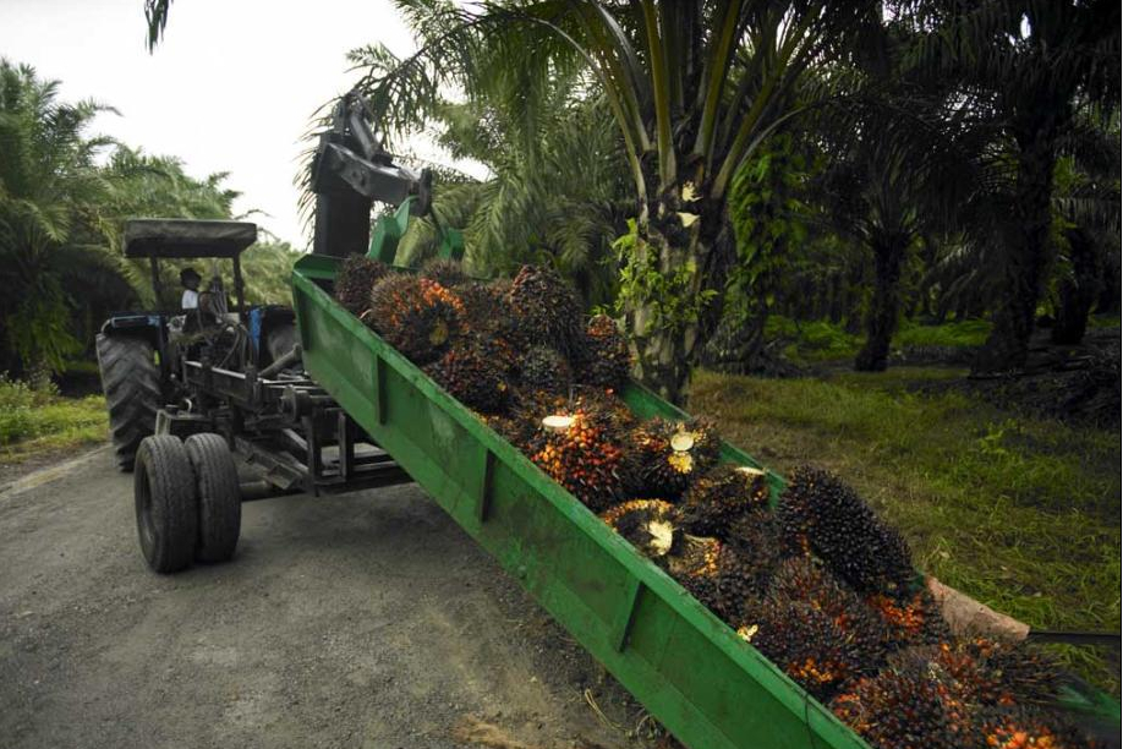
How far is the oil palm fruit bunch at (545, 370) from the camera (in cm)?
331.2
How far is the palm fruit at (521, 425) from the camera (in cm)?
303.6
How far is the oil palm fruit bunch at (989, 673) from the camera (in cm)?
203.3
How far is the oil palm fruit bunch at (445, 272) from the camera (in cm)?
404.3
